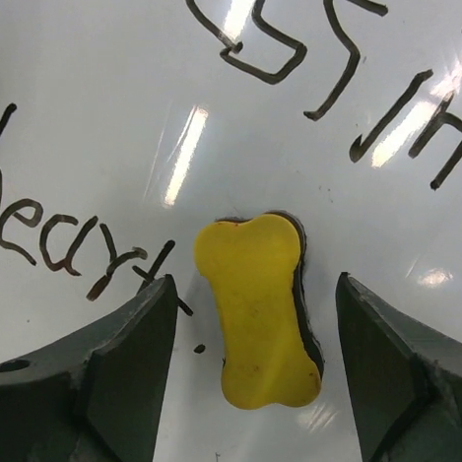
State whether the whiteboard at column 92, row 109 appears left or right of the gripper.
Answer:
left
distance left right from fingers to the yellow bone-shaped eraser at column 259, row 315 in cm?
Answer:
0.1cm right
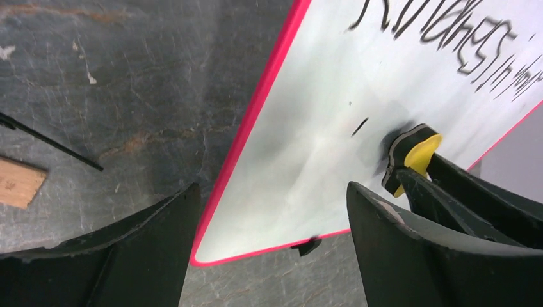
State whether the eraser at column 419, row 157 appears left or right of the gripper.
Answer:
right
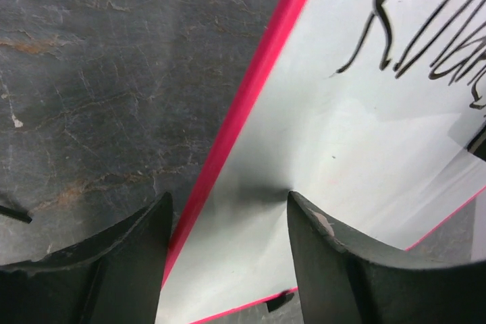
State whether the whiteboard at column 347, row 148 appears left or right of the gripper.
Answer:
right
